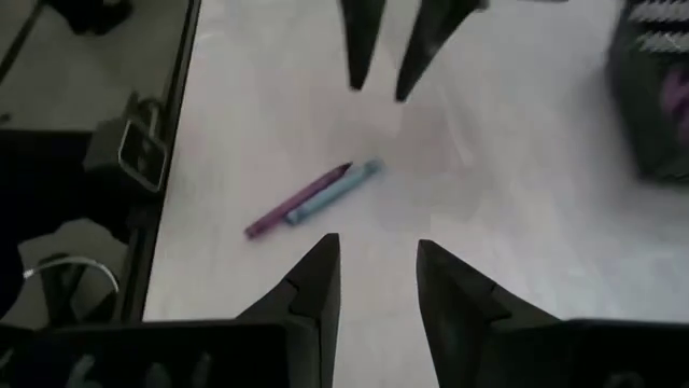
what sideways move puts the gripper in line with the purple crayon at (x=273, y=217)? Left 2.5 in
Left/right offset of the light-blue crayon at (x=357, y=174) with respect to the end effector? Left 0.1 in
Ignoring left-right and up-down, how far ahead of the fingers along the tool axis is the light-blue crayon at (x=357, y=174)? 6.0 in
how much further forward from the fingertips to the purple crayon at (x=273, y=217) 5.1 in
